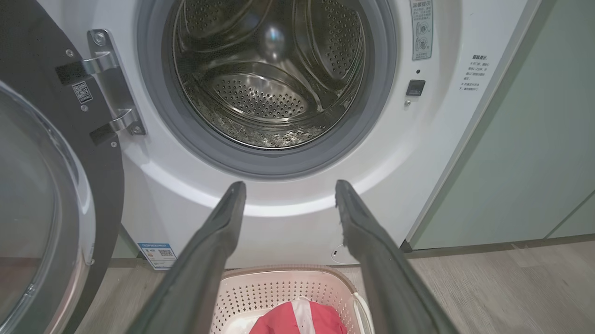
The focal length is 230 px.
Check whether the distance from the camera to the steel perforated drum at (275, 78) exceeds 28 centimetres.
yep
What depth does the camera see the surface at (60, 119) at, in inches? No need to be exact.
9 inches from the camera.
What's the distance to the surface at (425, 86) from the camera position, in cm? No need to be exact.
Approximately 32 centimetres.
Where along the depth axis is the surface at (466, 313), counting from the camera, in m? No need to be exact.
The camera is 0.55 metres from the surface at (466, 313).
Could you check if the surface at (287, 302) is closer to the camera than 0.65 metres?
yep
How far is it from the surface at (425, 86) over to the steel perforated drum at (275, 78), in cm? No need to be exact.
They're about 47 centimetres apart.
